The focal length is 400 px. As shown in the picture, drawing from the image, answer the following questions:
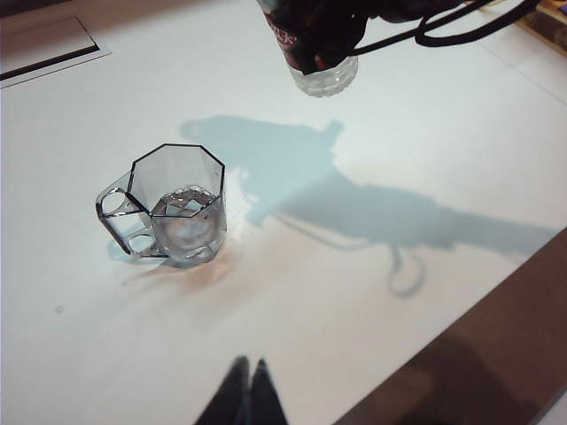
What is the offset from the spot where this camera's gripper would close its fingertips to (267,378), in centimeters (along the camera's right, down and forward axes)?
(-1.2, 10.7, 25.9)

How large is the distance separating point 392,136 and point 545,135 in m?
0.215

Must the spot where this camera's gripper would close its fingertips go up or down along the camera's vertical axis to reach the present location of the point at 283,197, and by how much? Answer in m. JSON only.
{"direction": "up", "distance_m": 0.056}

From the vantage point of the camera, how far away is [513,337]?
1.283 ft

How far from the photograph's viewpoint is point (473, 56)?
0.637m

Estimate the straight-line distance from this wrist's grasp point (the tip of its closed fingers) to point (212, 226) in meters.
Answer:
0.270

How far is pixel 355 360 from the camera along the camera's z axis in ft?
1.204

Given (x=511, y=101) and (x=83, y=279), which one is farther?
(x=511, y=101)

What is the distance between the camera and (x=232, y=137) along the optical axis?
0.503 metres

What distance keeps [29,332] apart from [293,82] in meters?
0.429

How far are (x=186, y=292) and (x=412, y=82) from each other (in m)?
0.435

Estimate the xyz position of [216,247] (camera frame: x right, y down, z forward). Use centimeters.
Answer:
(-7.4, 3.3, 39.8)

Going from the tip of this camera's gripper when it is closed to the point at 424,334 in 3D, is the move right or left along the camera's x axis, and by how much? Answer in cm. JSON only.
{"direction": "right", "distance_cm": 13.7}

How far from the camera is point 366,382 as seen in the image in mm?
357

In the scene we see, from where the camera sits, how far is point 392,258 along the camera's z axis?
42.7 cm

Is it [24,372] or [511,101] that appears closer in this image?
[24,372]

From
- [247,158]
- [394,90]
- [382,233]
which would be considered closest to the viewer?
[382,233]

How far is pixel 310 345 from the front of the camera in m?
0.371

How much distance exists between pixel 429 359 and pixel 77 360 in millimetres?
313

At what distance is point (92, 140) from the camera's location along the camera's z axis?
0.482 m

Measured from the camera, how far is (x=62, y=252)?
40.2 cm

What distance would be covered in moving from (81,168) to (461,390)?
0.453 meters

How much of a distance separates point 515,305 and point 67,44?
658mm

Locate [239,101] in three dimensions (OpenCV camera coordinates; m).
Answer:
(-0.069, -0.151, 0.539)

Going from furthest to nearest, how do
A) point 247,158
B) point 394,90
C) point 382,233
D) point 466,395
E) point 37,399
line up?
point 394,90 → point 247,158 → point 382,233 → point 466,395 → point 37,399

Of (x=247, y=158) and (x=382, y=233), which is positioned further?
(x=247, y=158)

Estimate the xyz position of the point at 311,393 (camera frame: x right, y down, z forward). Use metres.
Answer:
(0.018, 0.156, 0.349)
